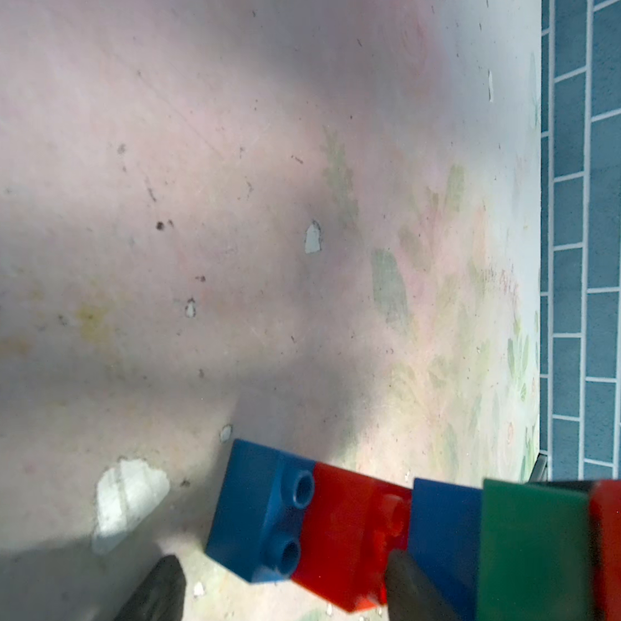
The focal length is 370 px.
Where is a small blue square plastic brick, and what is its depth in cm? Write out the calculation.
Position in the image: (266, 492)
Opposite edges: (218, 503), (301, 525)
Size in pixels = sqrt((301 - 218)^2 + (525 - 503)^2) = 86 px
Physical size ≈ 2.2 cm
Distance from the camera = focal length * physical size / size in pixels = 370 * 2.2 / 86 = 9.5 cm
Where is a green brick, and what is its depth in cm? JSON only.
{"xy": [535, 573], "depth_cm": 7.2}
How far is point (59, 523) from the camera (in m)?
0.071
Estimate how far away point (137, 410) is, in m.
0.081
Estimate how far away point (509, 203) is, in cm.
33.7
